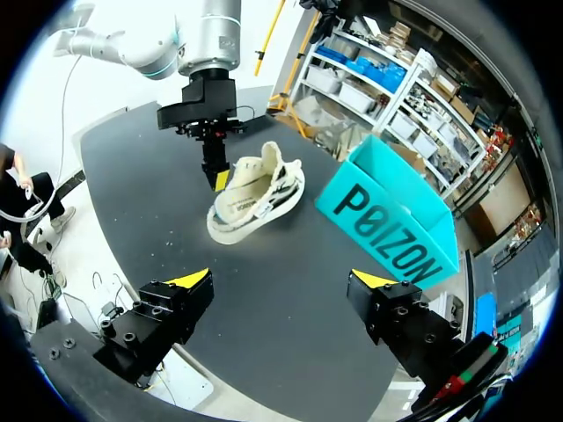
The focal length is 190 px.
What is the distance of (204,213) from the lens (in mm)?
351

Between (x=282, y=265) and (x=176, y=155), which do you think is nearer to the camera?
(x=282, y=265)

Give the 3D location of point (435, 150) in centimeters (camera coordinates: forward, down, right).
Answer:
(152.4, -67.3, 177.8)

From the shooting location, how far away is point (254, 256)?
1.095 ft

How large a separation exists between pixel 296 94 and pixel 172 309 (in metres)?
2.72

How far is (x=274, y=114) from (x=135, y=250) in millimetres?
2388

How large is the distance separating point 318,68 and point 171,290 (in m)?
2.56

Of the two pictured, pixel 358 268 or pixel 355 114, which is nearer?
pixel 358 268

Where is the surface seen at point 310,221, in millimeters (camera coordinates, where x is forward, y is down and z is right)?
(426, 30, 66)

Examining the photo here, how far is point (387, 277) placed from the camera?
1.293ft

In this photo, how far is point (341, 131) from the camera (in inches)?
65.93

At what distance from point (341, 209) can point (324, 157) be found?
0.900 ft

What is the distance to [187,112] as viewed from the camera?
0.18 meters

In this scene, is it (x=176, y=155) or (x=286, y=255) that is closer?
(x=286, y=255)

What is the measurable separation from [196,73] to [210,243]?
11.19 inches

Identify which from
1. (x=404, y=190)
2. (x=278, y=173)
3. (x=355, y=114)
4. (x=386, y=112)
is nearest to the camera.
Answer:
(x=278, y=173)

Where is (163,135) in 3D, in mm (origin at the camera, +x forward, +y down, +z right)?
(445, -220, -358)

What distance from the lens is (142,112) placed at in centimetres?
48.6

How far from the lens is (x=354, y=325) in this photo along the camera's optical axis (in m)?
0.30

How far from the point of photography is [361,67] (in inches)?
58.31

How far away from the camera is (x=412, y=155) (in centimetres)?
145.4

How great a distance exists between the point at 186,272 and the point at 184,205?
0.14 meters

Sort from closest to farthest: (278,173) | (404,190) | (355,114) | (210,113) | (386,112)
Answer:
(210,113)
(278,173)
(404,190)
(386,112)
(355,114)
